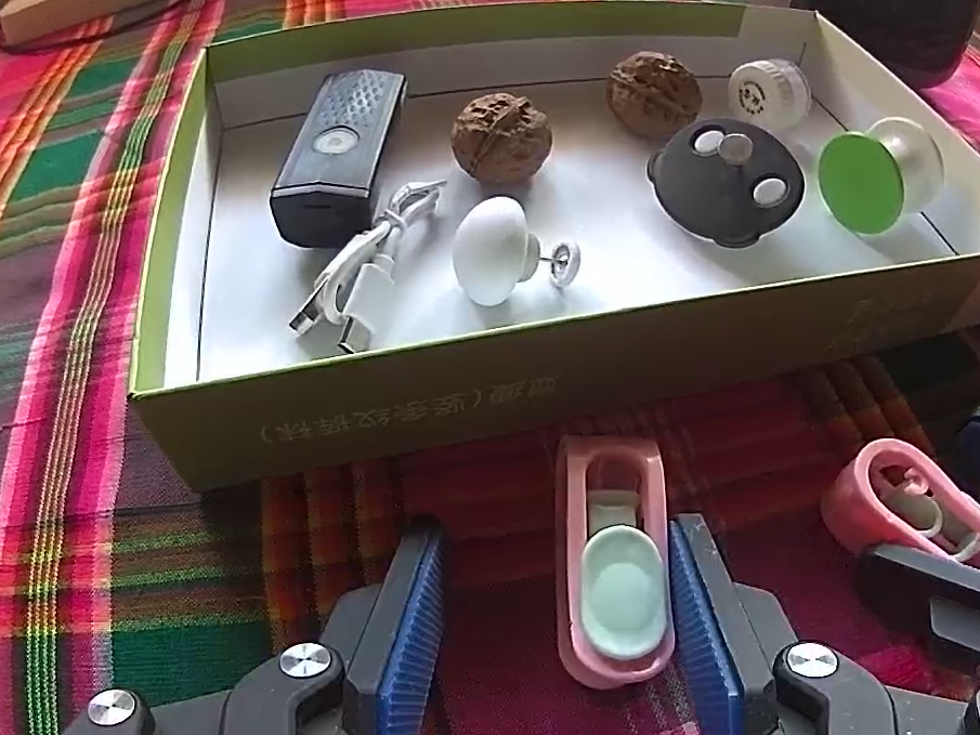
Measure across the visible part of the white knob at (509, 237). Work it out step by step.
Actual size ~ 2.1 cm
Endpoints: (497, 196), (522, 281)
Apparent size = sqrt((522 - 497)**2 + (281 - 196)**2) = 89 px
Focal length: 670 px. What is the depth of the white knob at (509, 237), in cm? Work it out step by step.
Distance from the camera = focal length * actual size / apparent size = 670 * 2.1 / 89 = 15.8 cm
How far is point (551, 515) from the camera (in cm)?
13.5
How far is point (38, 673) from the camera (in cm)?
9.8
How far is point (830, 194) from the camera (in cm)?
19.9
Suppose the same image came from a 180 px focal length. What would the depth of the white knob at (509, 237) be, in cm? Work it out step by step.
Distance from the camera = focal length * actual size / apparent size = 180 * 2.1 / 89 = 4.2 cm
